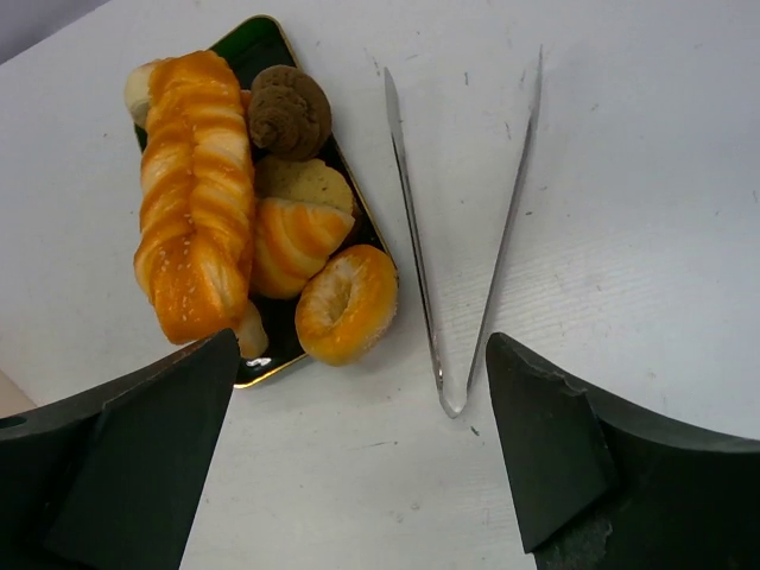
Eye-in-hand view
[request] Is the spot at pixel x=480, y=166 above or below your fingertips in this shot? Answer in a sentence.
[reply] The spot at pixel x=480, y=166 appears above the fingertips in the shot.
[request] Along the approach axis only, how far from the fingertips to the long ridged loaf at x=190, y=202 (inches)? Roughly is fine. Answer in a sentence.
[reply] Counting only the direction the gripper points, the long ridged loaf at x=190, y=202 is ahead of the jaw tips by 6 inches.
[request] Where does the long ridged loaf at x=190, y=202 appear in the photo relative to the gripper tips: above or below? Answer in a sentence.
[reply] The long ridged loaf at x=190, y=202 appears above the gripper tips in the photo.
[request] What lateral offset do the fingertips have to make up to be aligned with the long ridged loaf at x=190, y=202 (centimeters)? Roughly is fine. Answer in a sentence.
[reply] With respect to the gripper tips, the lateral displacement of the long ridged loaf at x=190, y=202 is 12 centimeters to the left.
